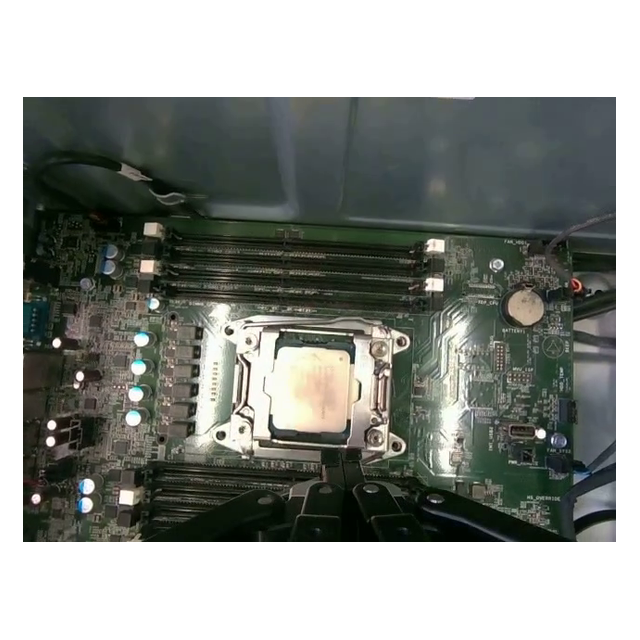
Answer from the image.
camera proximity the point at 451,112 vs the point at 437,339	The point at 451,112.
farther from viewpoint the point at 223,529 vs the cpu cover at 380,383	The cpu cover at 380,383.
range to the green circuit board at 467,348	20.1 centimeters.
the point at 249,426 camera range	19.1 centimeters.
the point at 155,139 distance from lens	14.2 centimeters.
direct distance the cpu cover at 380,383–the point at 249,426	7.2 centimeters.
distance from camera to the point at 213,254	20.2 centimeters.
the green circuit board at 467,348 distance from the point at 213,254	14.9 centimeters.
